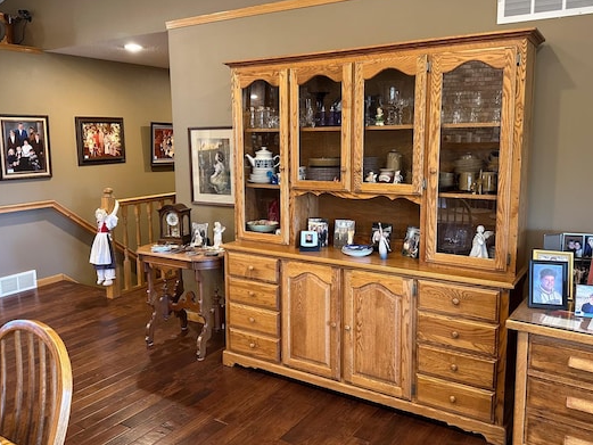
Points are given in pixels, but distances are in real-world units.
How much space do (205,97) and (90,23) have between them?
1712mm

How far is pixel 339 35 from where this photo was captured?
3.33 metres

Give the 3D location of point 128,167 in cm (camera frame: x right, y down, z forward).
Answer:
(-212, -69, 631)

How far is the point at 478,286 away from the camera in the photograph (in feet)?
8.22

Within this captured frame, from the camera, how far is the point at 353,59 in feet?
9.27

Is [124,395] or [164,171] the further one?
[164,171]

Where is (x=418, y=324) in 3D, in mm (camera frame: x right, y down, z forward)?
(655, 550, 2712)

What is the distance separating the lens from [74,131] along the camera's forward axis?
5726mm

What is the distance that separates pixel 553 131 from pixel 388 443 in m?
1.87

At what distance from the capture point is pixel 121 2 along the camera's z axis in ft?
14.8

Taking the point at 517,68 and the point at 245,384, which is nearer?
the point at 517,68

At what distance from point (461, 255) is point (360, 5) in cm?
174

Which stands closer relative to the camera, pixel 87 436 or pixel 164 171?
pixel 87 436

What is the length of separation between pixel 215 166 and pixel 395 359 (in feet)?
7.16

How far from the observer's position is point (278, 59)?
3079 mm

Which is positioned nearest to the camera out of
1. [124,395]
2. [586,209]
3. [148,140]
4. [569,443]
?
[569,443]

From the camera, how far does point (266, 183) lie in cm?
335

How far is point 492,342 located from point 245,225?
1.73 m

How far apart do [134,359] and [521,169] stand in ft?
9.36

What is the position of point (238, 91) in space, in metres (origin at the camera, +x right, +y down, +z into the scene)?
(-0.38, -0.86, 3.29)

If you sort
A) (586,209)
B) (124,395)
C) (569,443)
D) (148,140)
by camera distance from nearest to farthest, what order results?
(569,443) → (586,209) → (124,395) → (148,140)

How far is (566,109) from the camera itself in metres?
2.64

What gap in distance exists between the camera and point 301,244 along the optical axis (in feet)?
10.5
